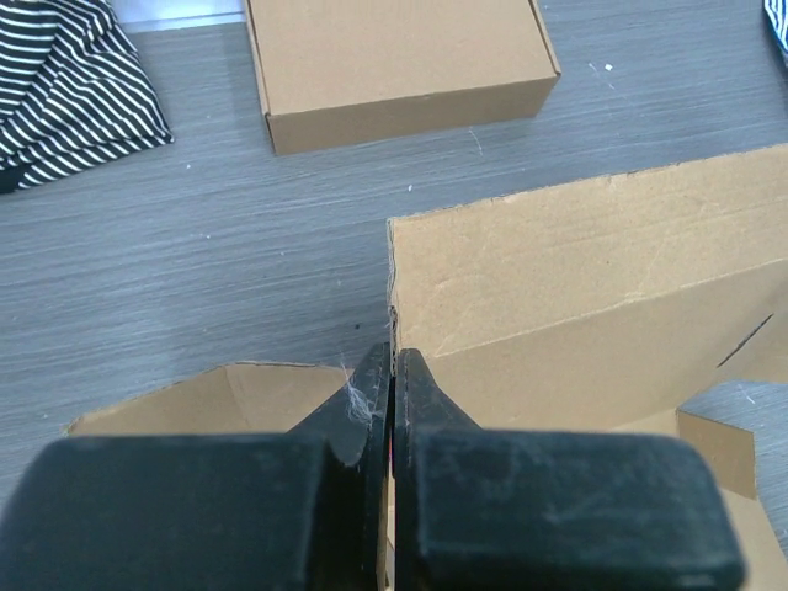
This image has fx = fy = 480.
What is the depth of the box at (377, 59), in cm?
42.6
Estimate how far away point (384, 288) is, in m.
0.419
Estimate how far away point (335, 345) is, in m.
0.401
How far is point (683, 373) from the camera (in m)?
0.314
